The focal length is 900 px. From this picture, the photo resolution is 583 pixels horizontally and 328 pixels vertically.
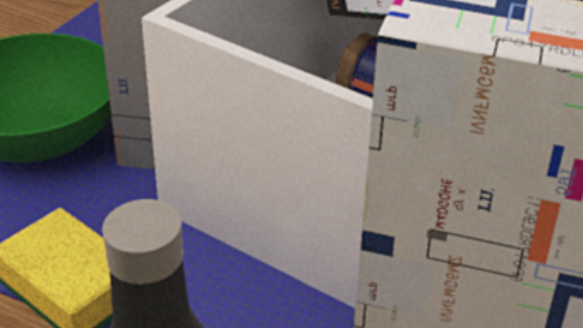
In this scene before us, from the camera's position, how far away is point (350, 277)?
615 millimetres

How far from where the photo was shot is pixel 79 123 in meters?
0.70

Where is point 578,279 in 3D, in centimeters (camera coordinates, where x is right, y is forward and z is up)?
(12.6, 39.1, -5.1)

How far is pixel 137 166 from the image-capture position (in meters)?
0.74

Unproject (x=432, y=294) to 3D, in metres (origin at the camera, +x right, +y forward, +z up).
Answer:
(0.067, 0.424, -0.061)

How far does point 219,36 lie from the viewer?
663 millimetres

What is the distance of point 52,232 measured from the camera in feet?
2.10

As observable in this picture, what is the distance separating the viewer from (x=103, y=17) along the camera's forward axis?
2.152 feet

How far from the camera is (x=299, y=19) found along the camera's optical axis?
75.5 centimetres

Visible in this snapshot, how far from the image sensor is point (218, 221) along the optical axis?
0.67 meters

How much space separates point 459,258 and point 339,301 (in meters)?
0.24

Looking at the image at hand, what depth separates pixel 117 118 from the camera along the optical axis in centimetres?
71.3

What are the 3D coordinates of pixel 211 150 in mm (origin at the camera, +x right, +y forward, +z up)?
(-55, 629, 10)
